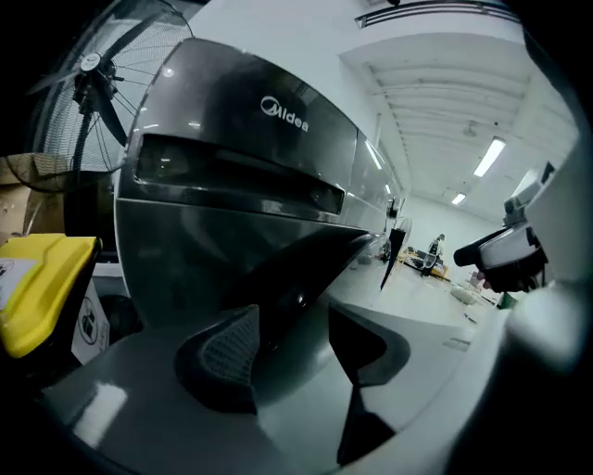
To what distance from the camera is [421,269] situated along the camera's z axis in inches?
145.05

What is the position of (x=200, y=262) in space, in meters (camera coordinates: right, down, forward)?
(-0.067, 0.018, 0.087)

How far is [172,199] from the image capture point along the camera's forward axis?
67 millimetres

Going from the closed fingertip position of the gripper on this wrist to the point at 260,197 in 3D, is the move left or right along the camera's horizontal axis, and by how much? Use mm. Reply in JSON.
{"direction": "left", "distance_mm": 34}

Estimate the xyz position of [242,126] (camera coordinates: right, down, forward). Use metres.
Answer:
(-0.036, -0.074, 0.076)

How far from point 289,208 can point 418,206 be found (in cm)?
643.1

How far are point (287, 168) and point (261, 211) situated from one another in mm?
41

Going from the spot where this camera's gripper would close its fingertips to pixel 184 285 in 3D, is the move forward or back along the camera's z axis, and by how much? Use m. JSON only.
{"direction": "back", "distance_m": 0.027}

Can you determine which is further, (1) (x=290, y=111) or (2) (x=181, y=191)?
(1) (x=290, y=111)

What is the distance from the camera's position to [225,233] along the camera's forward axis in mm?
92

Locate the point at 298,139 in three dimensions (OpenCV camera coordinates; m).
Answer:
(0.002, -0.081, 0.102)

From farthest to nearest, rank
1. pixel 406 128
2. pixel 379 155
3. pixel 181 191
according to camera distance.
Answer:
1. pixel 406 128
2. pixel 379 155
3. pixel 181 191

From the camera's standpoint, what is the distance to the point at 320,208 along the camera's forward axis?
0.14 metres

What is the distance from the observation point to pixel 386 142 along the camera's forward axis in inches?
84.21

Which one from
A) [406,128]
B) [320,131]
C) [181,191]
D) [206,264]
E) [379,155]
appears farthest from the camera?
[406,128]

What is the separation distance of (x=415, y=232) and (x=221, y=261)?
20.615 ft

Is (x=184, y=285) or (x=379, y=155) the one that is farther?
(x=379, y=155)

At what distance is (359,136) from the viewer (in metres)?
0.15

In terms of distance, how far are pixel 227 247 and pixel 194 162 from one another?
6.1 centimetres

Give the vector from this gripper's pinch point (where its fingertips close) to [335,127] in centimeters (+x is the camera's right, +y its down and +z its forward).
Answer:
(3.3, -16.7, 1.1)

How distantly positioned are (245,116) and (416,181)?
228.10 inches

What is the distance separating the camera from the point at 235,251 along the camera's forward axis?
0.10 metres

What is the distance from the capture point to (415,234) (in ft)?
14.38

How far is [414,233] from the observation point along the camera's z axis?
14.447 feet

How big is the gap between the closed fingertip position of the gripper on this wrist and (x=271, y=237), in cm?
6.0

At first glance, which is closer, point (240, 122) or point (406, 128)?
point (240, 122)

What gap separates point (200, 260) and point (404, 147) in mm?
3904
